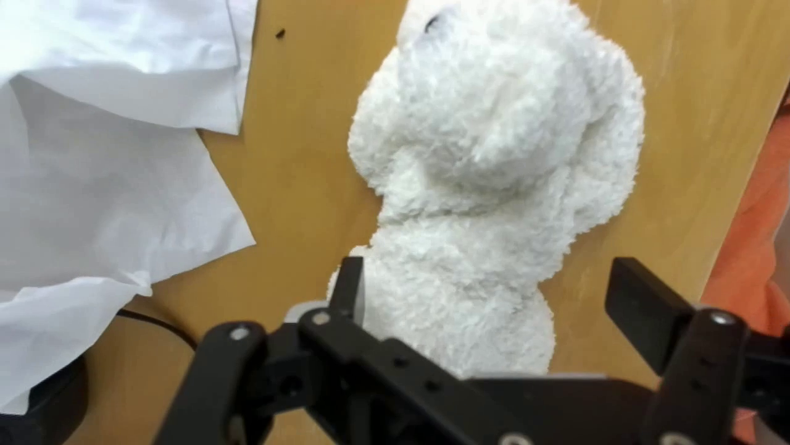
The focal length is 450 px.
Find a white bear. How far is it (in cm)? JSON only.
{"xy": [495, 138], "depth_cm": 12.8}
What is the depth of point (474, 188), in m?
0.152
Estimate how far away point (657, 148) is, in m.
0.209
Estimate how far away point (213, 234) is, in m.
0.222
